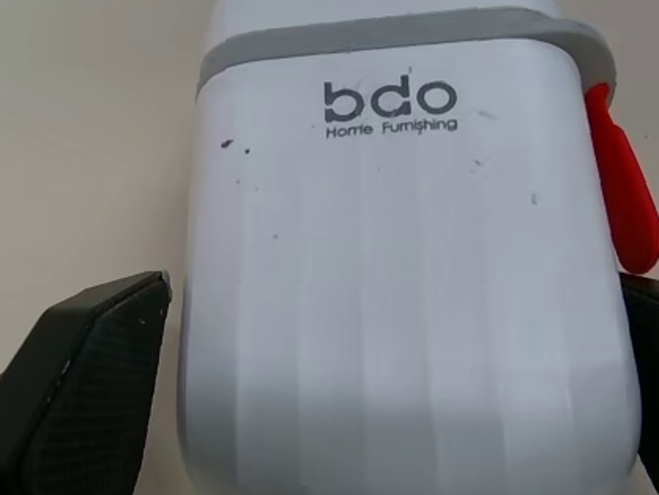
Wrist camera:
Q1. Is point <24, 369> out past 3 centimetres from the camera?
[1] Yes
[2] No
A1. [1]

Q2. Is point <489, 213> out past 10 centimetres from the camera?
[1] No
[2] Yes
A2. [1]

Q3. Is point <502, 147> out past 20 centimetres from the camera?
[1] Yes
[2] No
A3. [2]

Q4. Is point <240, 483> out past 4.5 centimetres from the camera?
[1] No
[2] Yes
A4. [2]

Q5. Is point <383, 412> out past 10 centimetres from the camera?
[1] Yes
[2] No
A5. [2]

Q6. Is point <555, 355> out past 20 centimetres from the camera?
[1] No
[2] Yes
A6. [1]

